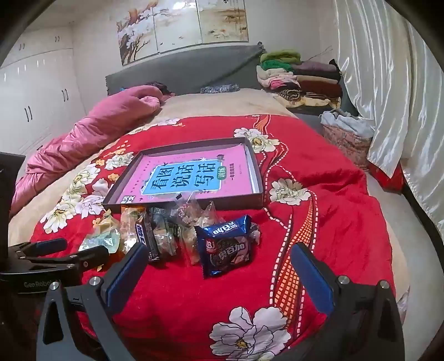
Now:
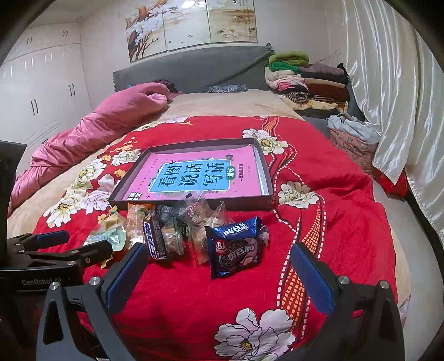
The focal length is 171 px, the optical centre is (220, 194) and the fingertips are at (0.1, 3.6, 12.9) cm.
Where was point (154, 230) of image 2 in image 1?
[147, 232]
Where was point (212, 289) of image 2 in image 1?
[205, 288]
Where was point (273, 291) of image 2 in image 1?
[266, 289]
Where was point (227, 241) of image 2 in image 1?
[216, 240]
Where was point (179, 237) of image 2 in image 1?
[171, 238]
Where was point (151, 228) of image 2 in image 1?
[144, 230]
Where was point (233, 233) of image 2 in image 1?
[222, 232]
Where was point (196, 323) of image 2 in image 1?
[189, 322]
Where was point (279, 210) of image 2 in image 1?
[271, 208]
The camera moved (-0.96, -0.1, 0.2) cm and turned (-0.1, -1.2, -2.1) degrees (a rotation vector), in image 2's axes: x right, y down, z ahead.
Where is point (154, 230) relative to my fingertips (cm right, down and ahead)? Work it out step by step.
Match in image 1: (147, 232)
Lens distortion: small
With the camera's turn undone = (147, 232) rotated by (0.1, 1.2, 2.1) degrees = (150, 229)
Shift in x = 150 − 154 = -4 px, too small to triangulate
Depth by eye ≈ 21.5 cm
Right of the camera ≈ -8.8 cm
Down from the camera ≈ 4.9 cm
Offset = (right, down, depth) − fingertips = (-8.8, 4.9, 21.5) − (0.1, 3.6, 12.9) = (-8.9, 1.3, 8.6) cm
Between the fingers? no
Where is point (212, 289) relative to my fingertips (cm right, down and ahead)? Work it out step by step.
Match in image 1: (205, 288)
Lens distortion: too large to triangulate
Depth by eye ≈ 18.4 cm
Right of the camera ≈ -0.9 cm
Down from the camera ≈ 11.6 cm
Offset = (right, down, depth) − fingertips = (-0.9, 11.6, 18.4) − (0.1, 3.6, 12.9) = (-1.0, 8.0, 5.5) cm
Between the fingers? no
